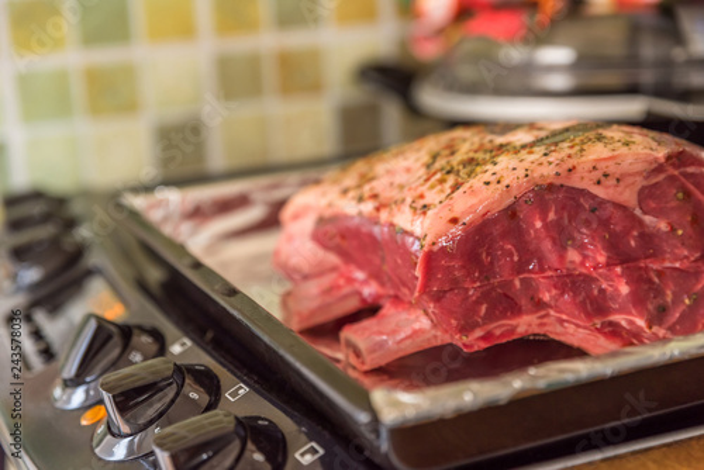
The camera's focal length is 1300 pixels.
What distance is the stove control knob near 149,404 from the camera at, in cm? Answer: ~43.3 centimeters
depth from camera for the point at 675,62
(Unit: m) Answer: ~0.589 meters
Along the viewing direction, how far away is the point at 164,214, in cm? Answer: ~57.4 centimeters
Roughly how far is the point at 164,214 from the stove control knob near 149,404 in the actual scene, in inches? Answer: ~6.1 inches
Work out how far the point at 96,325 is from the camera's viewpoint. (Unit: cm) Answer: ~46.5 centimeters
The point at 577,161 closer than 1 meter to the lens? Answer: yes
